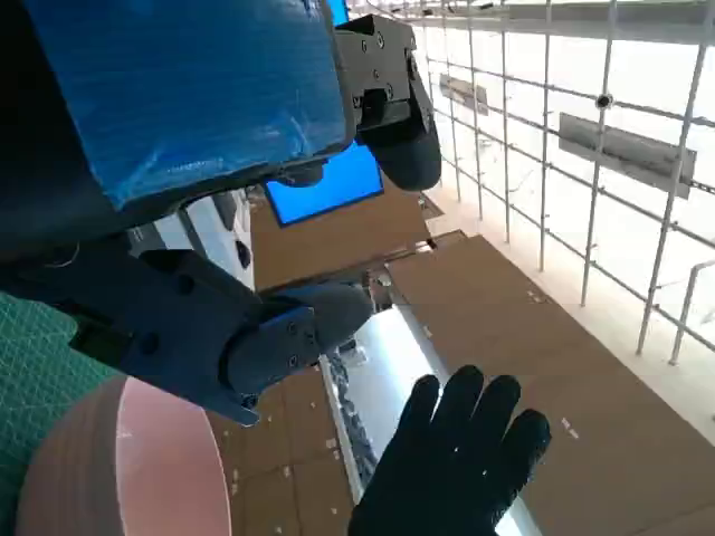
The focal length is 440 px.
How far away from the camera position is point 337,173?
1350 mm

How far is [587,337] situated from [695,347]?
77.6 centimetres

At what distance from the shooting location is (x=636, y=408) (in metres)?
2.079

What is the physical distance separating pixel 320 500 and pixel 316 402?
577 millimetres

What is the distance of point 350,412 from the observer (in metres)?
2.690

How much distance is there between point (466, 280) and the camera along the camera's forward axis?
320.3 cm

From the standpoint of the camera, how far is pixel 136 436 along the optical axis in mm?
330

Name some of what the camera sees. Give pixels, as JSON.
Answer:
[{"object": "bowl", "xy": [122, 470]}]

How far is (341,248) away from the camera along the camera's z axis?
3.780 meters

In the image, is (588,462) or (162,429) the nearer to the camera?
(162,429)

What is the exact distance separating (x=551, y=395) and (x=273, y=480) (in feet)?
4.832

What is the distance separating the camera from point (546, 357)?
2452 mm

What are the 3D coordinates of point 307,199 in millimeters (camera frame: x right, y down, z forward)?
(-150, -223, 1364)

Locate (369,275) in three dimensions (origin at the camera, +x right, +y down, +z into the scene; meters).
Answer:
(0.111, 0.037, 3.716)

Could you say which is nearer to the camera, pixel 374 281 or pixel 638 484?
pixel 638 484

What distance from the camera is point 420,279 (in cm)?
334.3

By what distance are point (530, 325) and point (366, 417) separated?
1.152 metres

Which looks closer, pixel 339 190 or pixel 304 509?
pixel 339 190
